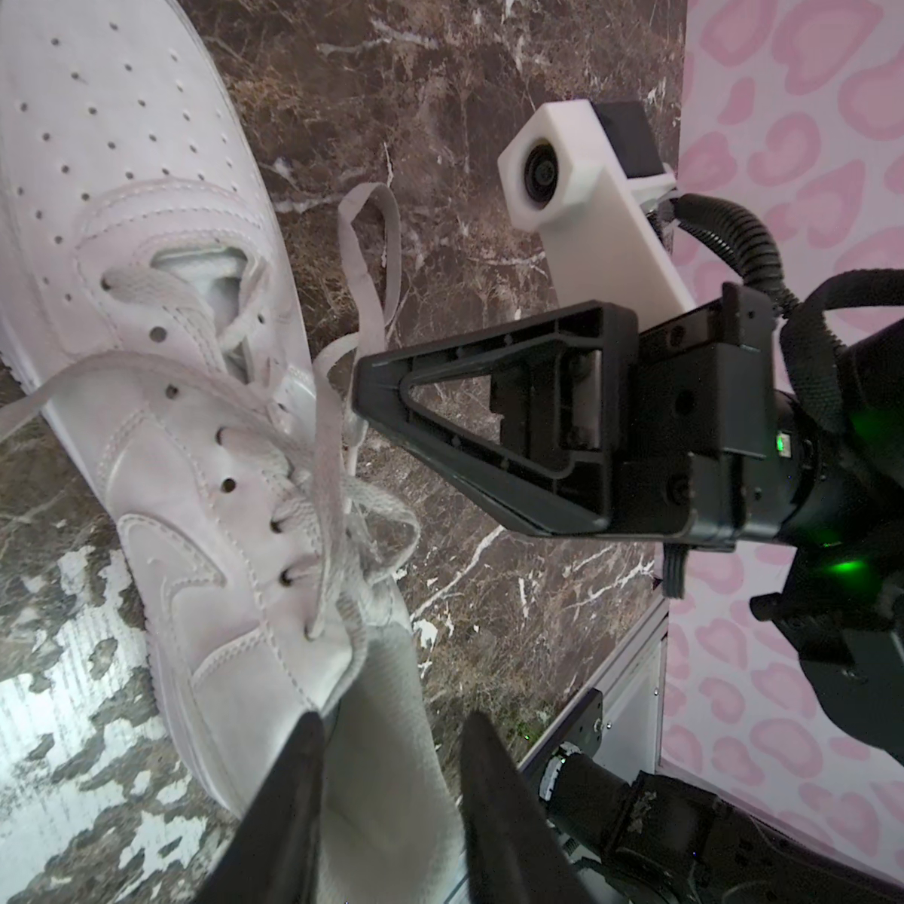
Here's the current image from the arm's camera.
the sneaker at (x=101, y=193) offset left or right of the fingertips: Left: 6.7 centimetres
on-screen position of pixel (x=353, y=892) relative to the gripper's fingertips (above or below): Below
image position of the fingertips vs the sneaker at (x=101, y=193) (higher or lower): Lower
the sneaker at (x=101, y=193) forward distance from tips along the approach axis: 7.4 centimetres
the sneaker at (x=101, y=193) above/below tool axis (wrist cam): Up: 8.5 centimetres
